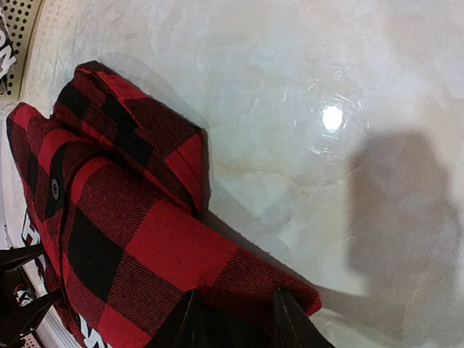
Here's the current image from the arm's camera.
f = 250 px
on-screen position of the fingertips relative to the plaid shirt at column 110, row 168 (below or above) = below
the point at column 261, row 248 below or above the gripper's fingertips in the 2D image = above
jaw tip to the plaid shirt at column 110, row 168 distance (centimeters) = 8.7
